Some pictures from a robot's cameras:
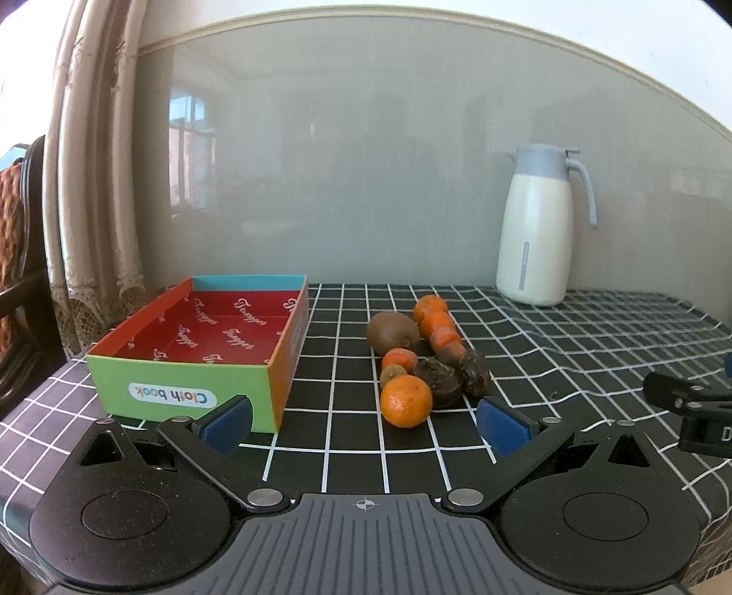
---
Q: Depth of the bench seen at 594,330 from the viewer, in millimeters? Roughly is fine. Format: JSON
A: {"value_mm": 433}
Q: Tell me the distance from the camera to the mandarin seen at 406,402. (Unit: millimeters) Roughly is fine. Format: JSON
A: {"value_mm": 240}
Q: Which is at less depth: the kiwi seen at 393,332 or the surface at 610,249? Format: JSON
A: {"value": "kiwi seen at 393,332"}
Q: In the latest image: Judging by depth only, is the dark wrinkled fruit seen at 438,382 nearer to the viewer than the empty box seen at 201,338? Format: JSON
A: {"value": true}
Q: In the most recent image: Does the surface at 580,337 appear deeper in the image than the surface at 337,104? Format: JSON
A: {"value": false}
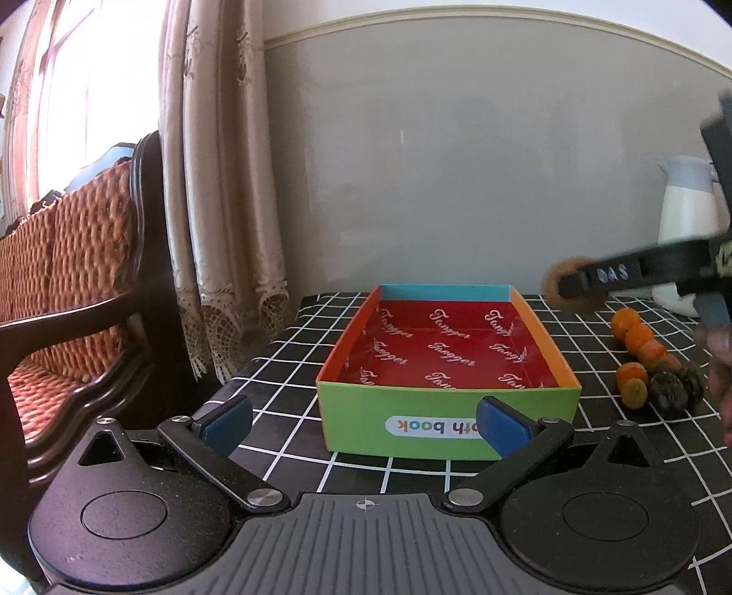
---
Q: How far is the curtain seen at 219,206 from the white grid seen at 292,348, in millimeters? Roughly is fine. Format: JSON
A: {"value_mm": 315}
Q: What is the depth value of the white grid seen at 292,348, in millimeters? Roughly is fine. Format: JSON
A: {"value_mm": 403}
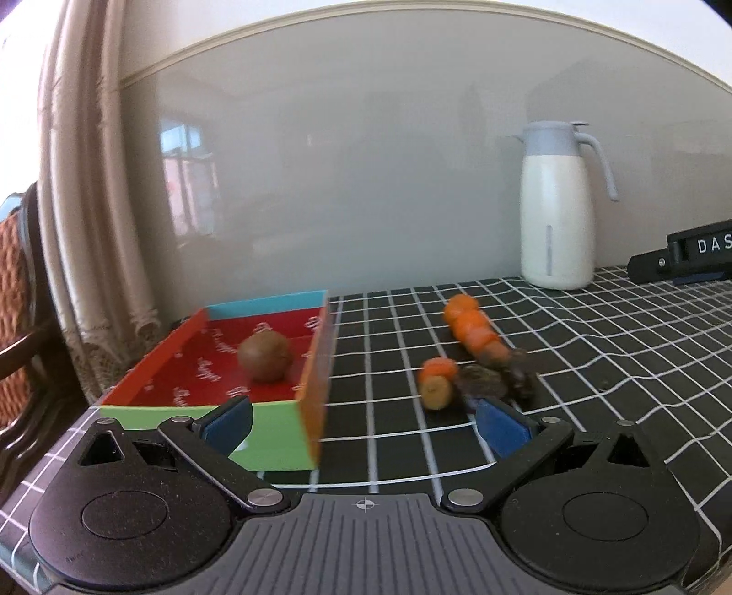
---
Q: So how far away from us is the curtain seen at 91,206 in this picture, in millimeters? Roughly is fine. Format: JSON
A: {"value_mm": 475}
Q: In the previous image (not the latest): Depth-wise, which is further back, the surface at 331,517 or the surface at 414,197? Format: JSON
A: {"value": "surface at 414,197"}
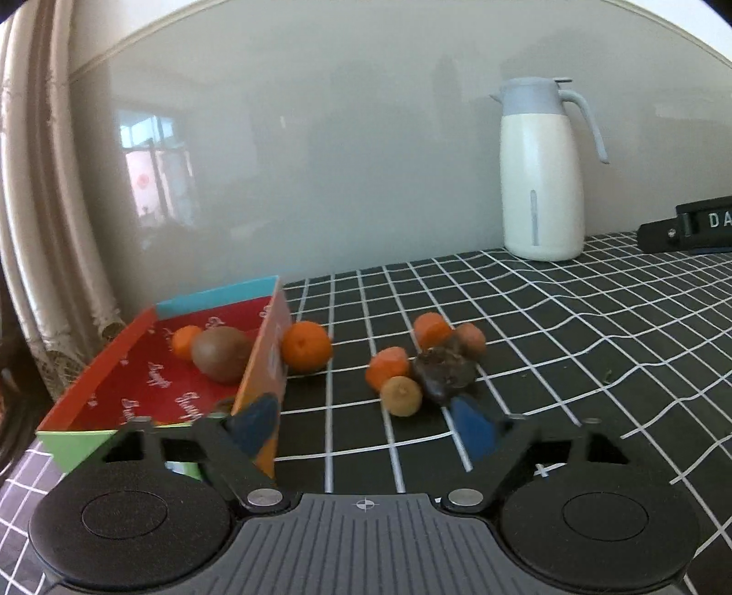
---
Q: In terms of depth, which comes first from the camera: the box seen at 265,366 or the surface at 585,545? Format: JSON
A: {"value": "surface at 585,545"}
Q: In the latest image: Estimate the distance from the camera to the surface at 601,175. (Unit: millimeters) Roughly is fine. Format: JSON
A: {"value_mm": 499}
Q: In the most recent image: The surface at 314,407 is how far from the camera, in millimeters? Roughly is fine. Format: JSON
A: {"value_mm": 246}
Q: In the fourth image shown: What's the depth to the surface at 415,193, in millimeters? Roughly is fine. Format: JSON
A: {"value_mm": 516}
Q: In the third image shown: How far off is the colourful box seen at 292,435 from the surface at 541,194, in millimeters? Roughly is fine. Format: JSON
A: {"value_mm": 478}
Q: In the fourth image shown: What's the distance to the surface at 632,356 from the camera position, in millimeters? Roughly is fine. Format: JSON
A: {"value_mm": 215}
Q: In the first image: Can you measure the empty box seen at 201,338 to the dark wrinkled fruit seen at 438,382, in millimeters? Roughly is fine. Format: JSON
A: {"value_mm": 279}
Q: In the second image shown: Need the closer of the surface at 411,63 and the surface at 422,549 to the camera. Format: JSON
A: {"value": "surface at 422,549"}
